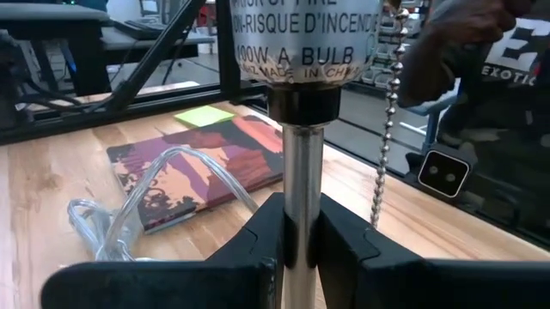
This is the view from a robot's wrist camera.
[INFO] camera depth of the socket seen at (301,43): 0.061 m
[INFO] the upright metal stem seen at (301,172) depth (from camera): 0.076 m
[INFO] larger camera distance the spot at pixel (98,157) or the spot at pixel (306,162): the spot at pixel (98,157)
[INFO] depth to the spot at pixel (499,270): 0.035 m
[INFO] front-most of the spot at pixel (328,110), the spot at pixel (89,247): the spot at pixel (328,110)
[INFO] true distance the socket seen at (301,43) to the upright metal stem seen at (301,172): 0.033 m
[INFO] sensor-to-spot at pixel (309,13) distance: 0.059 m
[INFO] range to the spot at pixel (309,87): 0.066 m
